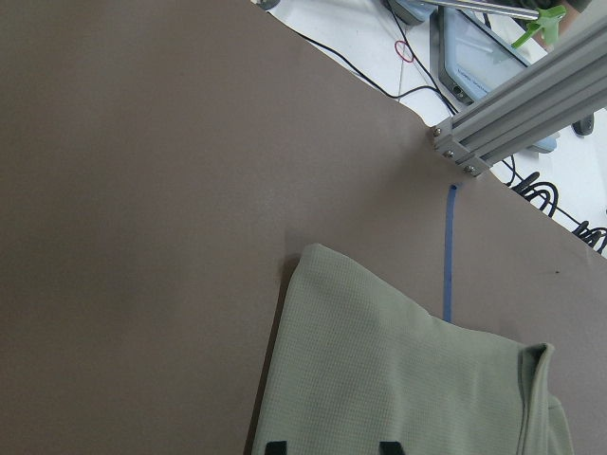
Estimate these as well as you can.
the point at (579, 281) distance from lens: 54.0 centimetres
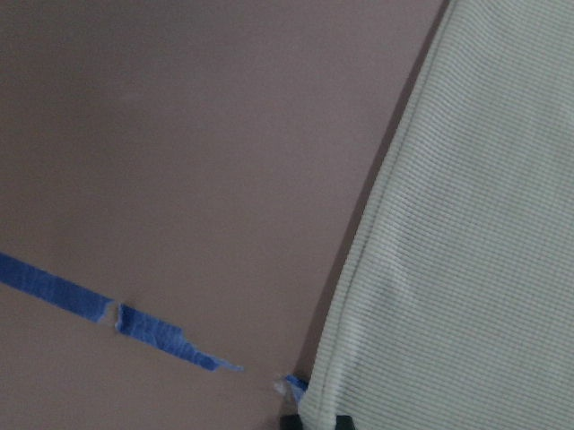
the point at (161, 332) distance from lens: 15.5 centimetres
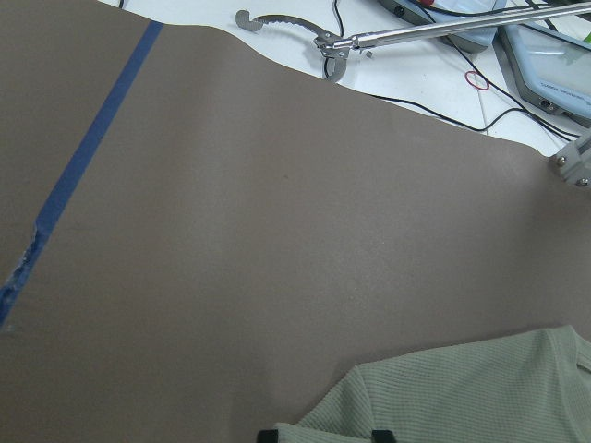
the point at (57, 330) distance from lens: 19.6 centimetres
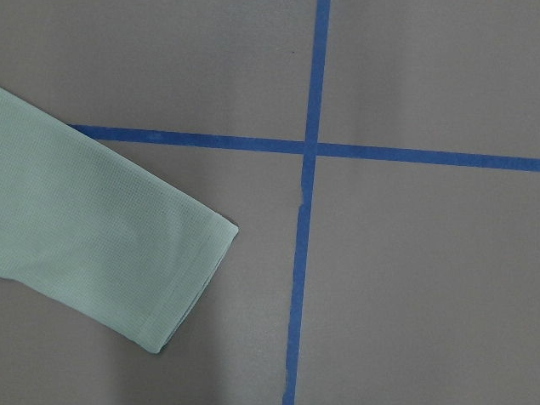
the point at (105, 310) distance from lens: 31.9 centimetres
